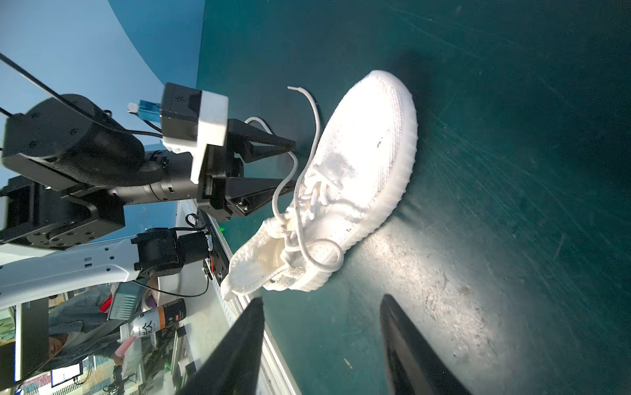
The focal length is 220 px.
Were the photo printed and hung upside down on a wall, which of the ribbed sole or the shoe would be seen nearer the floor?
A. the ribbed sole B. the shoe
B
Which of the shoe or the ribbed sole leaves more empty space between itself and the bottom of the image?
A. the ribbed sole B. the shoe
B
